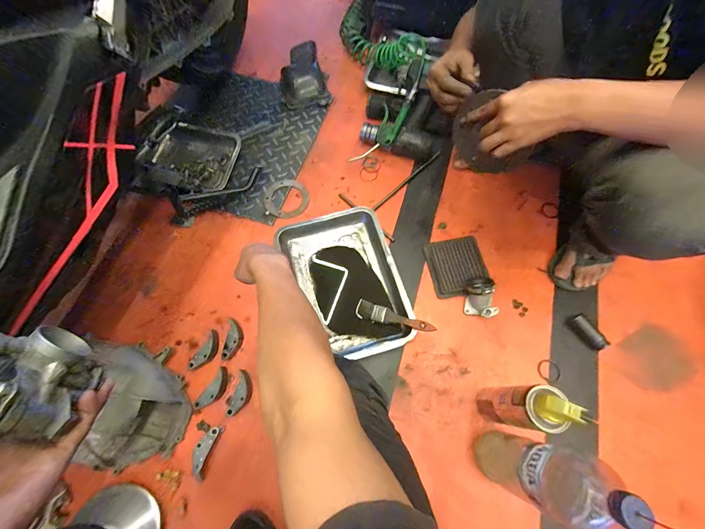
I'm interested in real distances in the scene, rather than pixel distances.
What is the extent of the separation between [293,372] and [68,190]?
1.429 ft

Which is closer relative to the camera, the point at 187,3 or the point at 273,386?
the point at 273,386

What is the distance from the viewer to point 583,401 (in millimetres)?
622

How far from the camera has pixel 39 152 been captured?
388 millimetres

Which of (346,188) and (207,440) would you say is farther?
(346,188)

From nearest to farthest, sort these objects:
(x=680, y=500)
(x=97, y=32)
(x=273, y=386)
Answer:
(x=273, y=386), (x=97, y=32), (x=680, y=500)

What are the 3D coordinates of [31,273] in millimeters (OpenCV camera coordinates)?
(-437, 12, 409)

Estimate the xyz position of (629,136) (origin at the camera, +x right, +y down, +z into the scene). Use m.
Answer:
(0.362, -0.167, 0.393)

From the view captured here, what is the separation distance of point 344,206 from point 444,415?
546mm

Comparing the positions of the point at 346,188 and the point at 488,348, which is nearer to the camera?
the point at 488,348

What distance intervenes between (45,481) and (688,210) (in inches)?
26.48

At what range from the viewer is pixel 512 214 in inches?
31.99

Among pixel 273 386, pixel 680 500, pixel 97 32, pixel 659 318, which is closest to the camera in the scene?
pixel 273 386

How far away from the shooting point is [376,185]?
827mm

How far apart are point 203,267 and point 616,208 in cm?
79.7

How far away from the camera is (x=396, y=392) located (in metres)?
0.618

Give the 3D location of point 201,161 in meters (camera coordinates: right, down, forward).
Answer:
(-0.422, -0.287, 0.839)

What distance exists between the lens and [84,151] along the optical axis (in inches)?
16.68

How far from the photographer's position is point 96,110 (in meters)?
0.416

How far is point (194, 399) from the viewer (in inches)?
24.08

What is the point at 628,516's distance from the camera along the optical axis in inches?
11.33

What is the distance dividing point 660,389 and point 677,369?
5.6 cm

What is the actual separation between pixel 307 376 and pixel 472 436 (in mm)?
529
